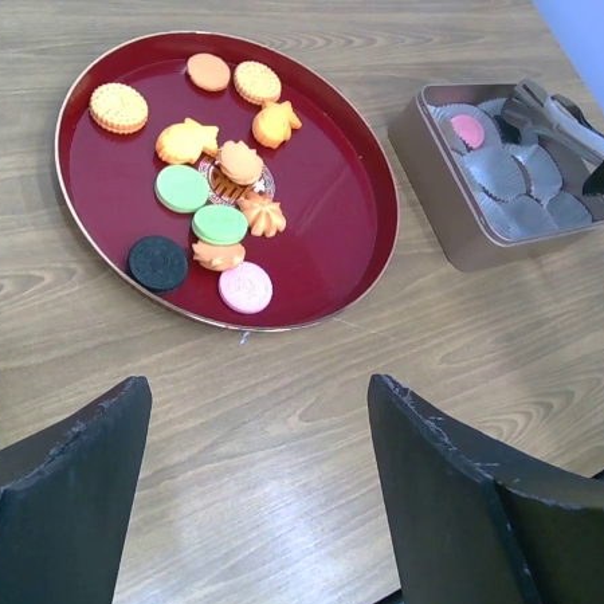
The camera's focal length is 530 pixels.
Q1. To put the dark-red plate seen at (x=346, y=202) where the cookies is, should it go right or left in the photo?
A1. Left

Q2. Look at the cookies: is the metal tin seen at (x=430, y=167) to its left or its right in the photo?
A2. Right

Q3. Is the gripper's fingertip position past the metal tin seen at (x=430, y=167) after moving 0.2 metres forward?
A3. No

